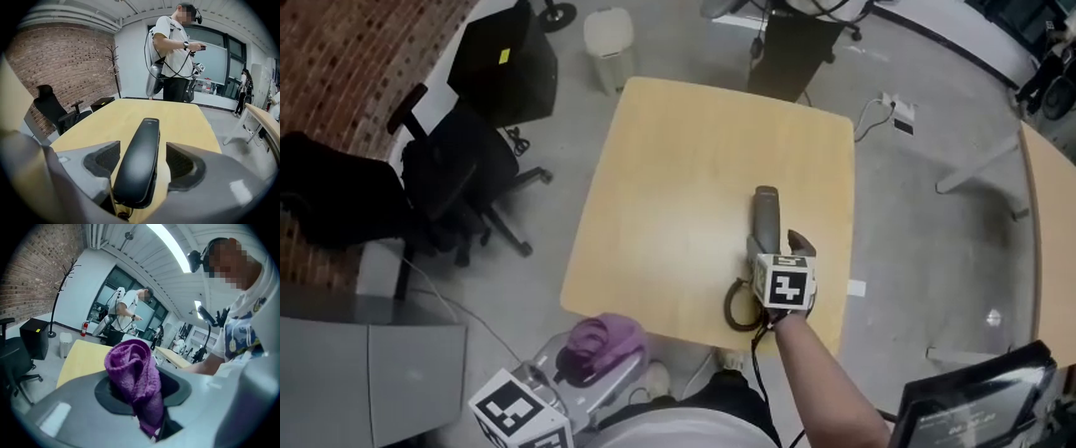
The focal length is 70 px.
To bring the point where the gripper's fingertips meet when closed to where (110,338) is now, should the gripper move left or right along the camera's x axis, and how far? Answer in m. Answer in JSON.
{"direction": "left", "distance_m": 0.439}

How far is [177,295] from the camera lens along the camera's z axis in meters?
2.33

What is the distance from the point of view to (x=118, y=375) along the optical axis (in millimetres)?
62

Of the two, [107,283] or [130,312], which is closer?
[130,312]

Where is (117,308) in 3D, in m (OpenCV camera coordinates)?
(-0.284, -0.315, 0.776)

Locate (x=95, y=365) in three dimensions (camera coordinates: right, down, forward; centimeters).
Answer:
(-28.3, 20.2, 34.9)

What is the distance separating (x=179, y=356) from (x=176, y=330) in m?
2.37

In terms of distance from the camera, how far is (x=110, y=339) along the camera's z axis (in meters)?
0.92

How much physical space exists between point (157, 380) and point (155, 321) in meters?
3.66

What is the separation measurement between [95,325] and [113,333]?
1.64 m

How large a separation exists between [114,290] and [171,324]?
3113 mm

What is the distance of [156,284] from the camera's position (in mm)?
2274

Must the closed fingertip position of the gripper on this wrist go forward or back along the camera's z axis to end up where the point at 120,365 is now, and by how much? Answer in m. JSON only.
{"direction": "back", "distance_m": 0.038}

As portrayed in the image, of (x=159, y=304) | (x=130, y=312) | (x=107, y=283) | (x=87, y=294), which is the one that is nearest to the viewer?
(x=130, y=312)

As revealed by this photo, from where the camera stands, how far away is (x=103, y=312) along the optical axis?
218.1 cm

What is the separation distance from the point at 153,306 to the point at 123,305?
284.3 cm

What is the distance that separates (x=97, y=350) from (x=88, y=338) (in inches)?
69.19

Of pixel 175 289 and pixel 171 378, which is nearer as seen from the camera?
pixel 171 378

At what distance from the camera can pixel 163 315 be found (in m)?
3.71

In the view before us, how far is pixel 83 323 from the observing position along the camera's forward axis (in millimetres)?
1671

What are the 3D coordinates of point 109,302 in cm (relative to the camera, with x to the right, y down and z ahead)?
(-109.1, -111.5, 210.8)

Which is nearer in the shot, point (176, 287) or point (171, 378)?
point (171, 378)

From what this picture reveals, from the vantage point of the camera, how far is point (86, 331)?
1.67 m

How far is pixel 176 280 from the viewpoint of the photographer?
1632mm

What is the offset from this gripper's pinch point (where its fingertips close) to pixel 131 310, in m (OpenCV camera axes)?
(-0.123, -0.366, 0.744)

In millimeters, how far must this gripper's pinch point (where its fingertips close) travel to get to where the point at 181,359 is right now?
1930

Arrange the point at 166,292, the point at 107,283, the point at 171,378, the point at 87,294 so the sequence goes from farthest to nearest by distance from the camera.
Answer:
the point at 166,292, the point at 107,283, the point at 87,294, the point at 171,378
